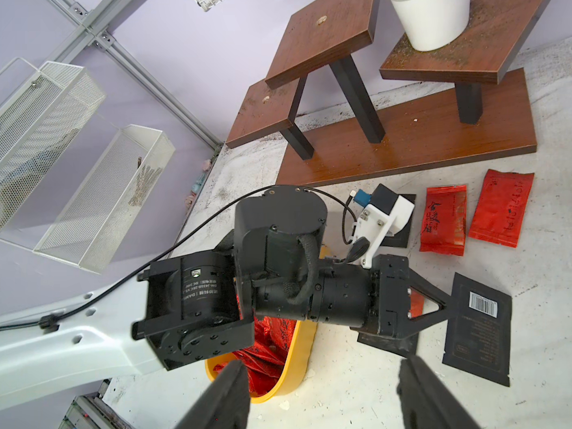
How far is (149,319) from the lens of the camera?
21.6cm

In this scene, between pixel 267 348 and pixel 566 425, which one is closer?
pixel 566 425

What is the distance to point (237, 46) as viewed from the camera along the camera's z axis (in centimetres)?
63.3

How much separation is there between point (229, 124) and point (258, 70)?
254 mm

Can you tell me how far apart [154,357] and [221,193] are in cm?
58.7

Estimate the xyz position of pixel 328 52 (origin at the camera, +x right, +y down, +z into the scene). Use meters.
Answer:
(0.050, -0.174, 0.311)

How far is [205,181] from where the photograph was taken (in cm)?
91.6

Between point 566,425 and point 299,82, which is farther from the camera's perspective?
point 299,82

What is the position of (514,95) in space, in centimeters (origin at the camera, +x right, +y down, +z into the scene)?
(34.7, -16.8, 37.1)

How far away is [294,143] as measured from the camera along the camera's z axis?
56.4 cm

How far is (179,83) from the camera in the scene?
81.1 cm

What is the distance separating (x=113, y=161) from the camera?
28.78 inches

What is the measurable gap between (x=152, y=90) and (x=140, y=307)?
0.779 m

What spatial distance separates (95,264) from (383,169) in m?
0.601

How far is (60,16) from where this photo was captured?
0.701 meters

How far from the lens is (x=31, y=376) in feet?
0.690

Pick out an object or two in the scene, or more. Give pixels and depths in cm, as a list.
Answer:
- barcode label (483,305): 28.7 cm
- stepped wooden stand (409,147): 44.7 cm

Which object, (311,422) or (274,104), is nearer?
(311,422)
